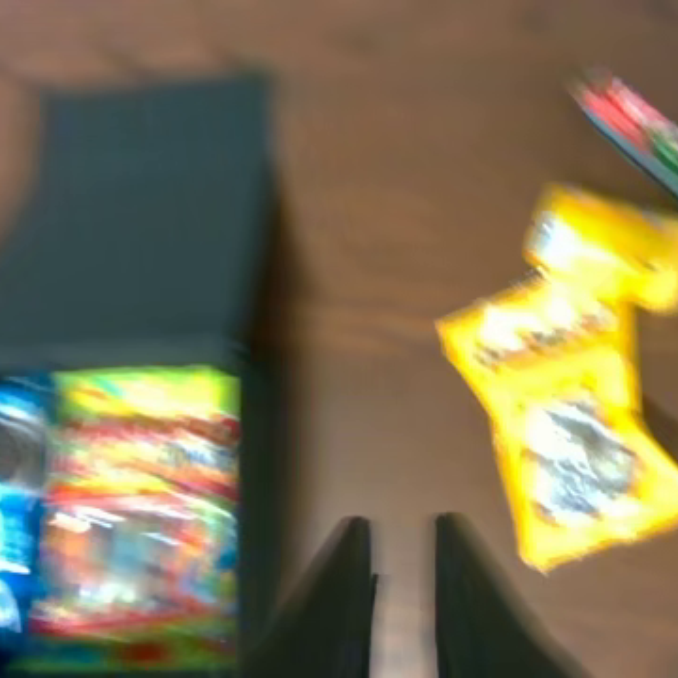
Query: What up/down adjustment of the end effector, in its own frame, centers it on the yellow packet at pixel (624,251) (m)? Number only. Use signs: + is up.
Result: -0.033
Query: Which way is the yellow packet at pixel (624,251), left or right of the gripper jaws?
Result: right
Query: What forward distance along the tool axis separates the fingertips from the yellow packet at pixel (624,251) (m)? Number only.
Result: 0.278
